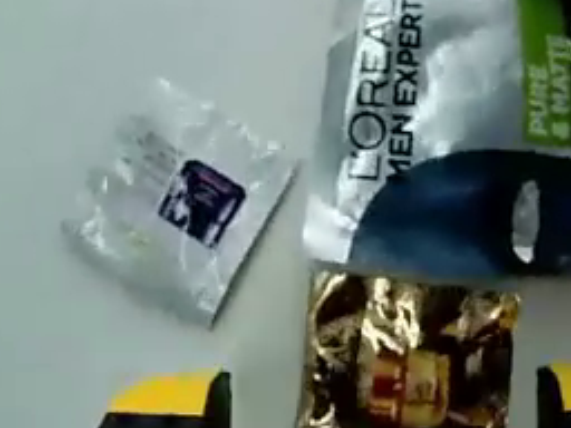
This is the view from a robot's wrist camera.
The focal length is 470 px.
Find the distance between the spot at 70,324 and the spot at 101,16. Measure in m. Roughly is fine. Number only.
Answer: 0.12
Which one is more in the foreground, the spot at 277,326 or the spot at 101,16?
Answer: spot at 277,326
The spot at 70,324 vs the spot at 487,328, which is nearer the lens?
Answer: spot at 487,328
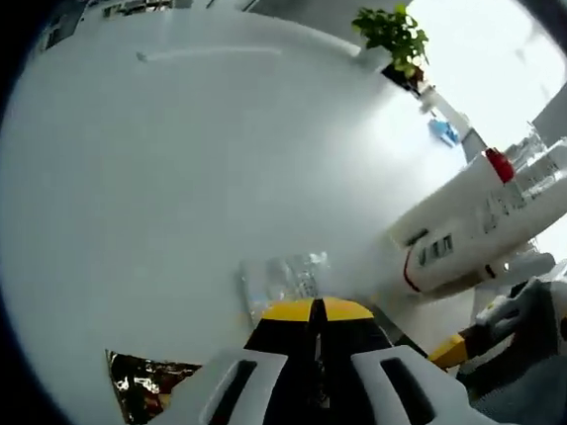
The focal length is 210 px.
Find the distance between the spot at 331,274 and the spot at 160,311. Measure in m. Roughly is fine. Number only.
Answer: 0.11
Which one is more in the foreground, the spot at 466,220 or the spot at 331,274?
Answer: spot at 466,220
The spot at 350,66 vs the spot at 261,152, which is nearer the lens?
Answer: spot at 261,152
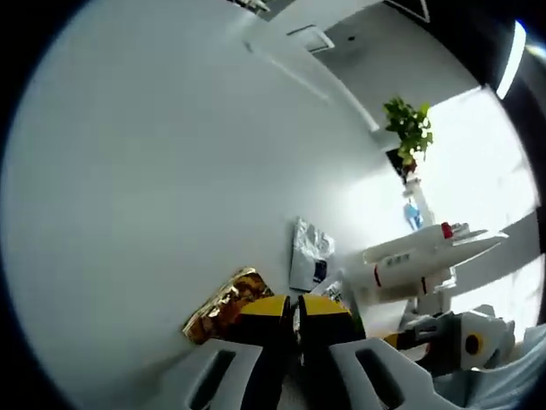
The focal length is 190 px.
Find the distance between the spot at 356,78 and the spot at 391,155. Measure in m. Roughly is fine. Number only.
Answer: 1.83
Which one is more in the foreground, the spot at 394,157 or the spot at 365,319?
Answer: spot at 365,319
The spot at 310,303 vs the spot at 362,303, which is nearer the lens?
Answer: spot at 310,303
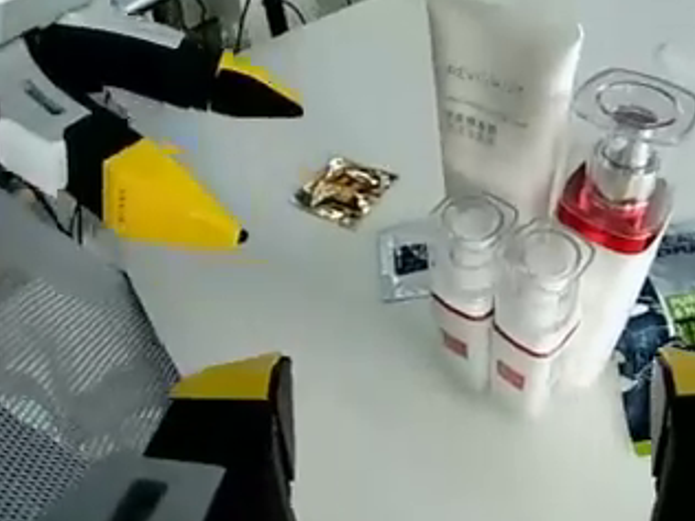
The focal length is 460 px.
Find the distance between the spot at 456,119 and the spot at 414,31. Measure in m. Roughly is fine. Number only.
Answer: 0.45
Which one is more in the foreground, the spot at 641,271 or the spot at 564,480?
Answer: spot at 641,271
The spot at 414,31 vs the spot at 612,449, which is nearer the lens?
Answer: spot at 612,449
